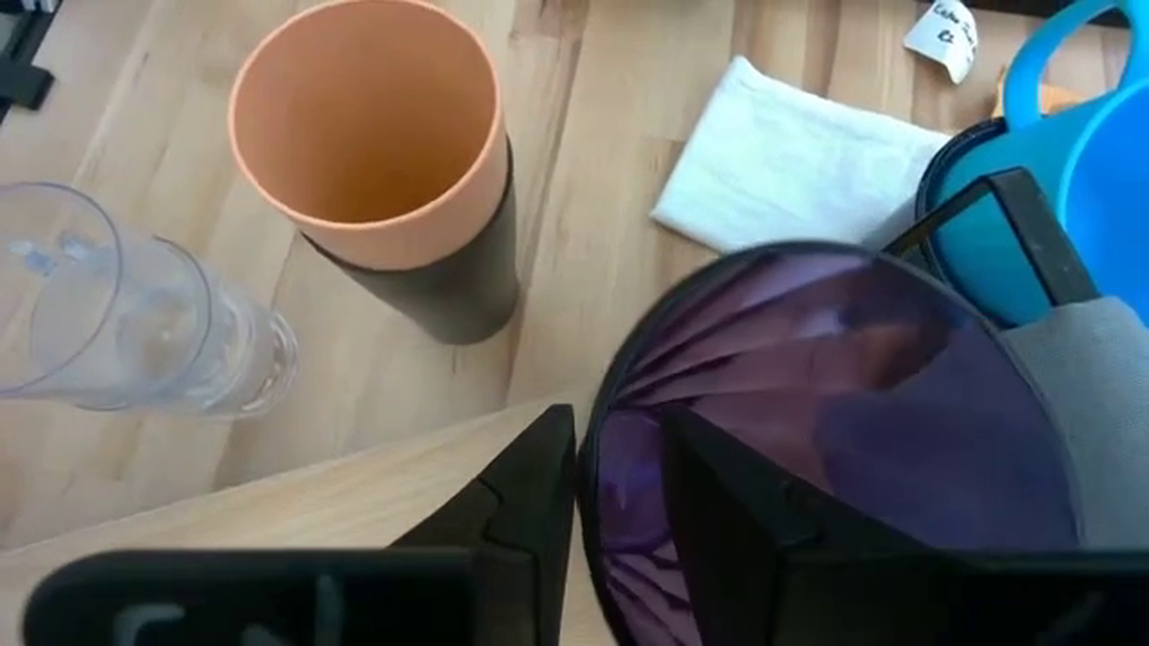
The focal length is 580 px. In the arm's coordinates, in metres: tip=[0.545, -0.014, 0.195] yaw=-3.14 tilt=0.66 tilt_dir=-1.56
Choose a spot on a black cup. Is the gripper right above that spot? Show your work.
Black cup: pixel (456, 288)
Going straight down, the gripper lands at: (594, 479)
Gap right in the picture ≈ -0.054 m
Gap up in the picture ≈ 0.065 m
Picture right, in the arm's axes = (cos(yaw), sin(yaw)) = (cos(-3.14), sin(-3.14)) = (-1.000, -0.002)
Picture up, in the arm's axes = (-sin(yaw), cos(yaw)) = (0.002, -1.000)
Move = gap right · picture right + gap up · picture up = -0.054 · (-1.000, -0.002) + 0.065 · (0.002, -1.000) = (0.054, -0.065) m
New position = tip + move = (0.545, -0.014) + (0.054, -0.065) = (0.599, -0.079) m
Distance to move = √(0.054² + (-0.065)²) = 0.085 m
Lined up (within 0.02 m)? 0.085 ≥ 0.02, so no
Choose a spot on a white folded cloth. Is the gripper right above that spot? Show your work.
White folded cloth: pixel (790, 151)
Going straight down, the gripper lands at: (594, 479)
Gap right in the picture ≈ 0.117 m
Gap up in the picture ≈ 0.185 m
Picture right, in the arm's axes = (cos(yaw), sin(yaw)) = (cos(-3.14), sin(-3.14)) = (-1.000, -0.002)
Picture up, in the arm's axes = (-sin(yaw), cos(yaw)) = (0.002, -1.000)
Move = gap right · picture right + gap up · picture up = 0.117 · (-1.000, -0.002) + 0.185 · (0.002, -1.000) = (-0.117, -0.185) m
New position = tip + move = (0.545, -0.014) + (-0.117, -0.185) = (0.428, -0.199) m
Distance to move = √((-0.117)² + (-0.185)²) = 0.219 m
Lined up (within 0.02 m)? 0.219 ≥ 0.02, so no
